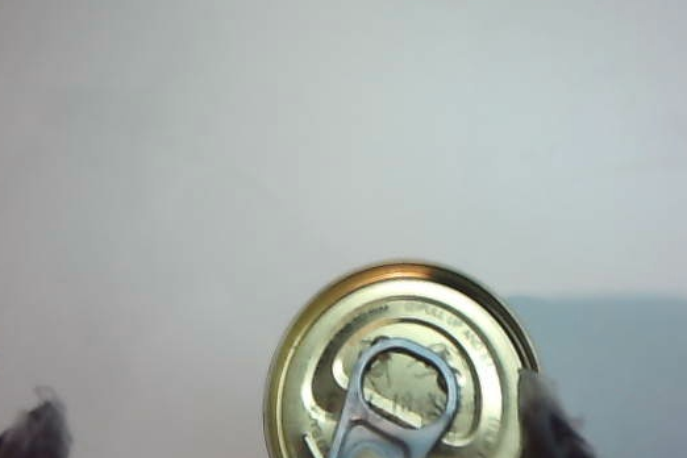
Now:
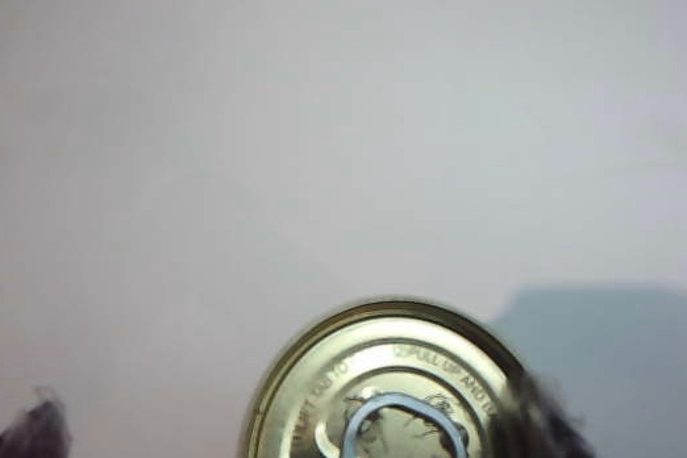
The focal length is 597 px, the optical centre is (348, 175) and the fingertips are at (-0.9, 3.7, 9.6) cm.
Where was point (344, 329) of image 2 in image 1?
[365, 288]
